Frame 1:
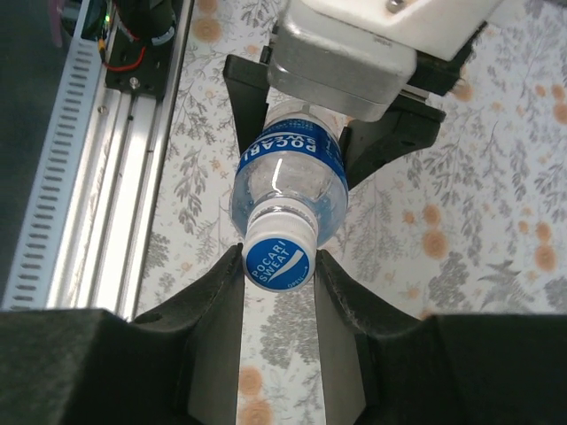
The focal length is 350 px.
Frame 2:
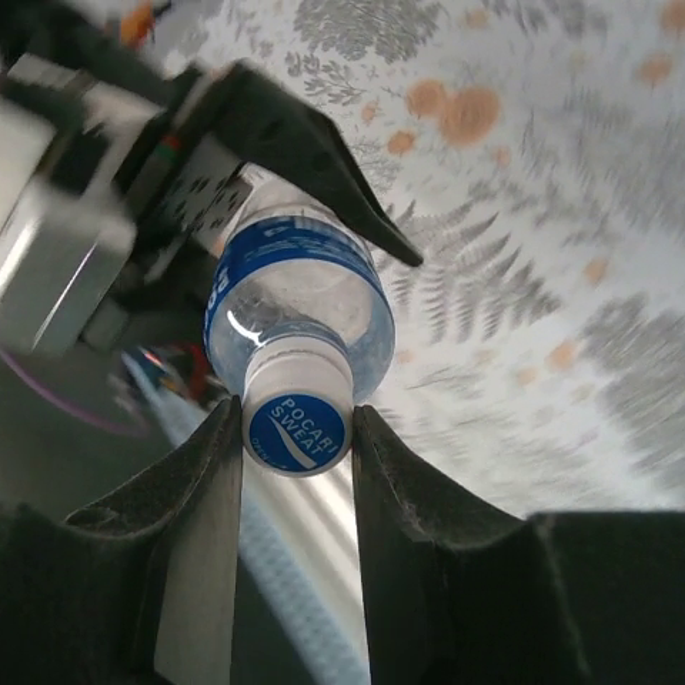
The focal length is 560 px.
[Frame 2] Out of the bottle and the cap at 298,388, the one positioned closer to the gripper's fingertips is the cap.
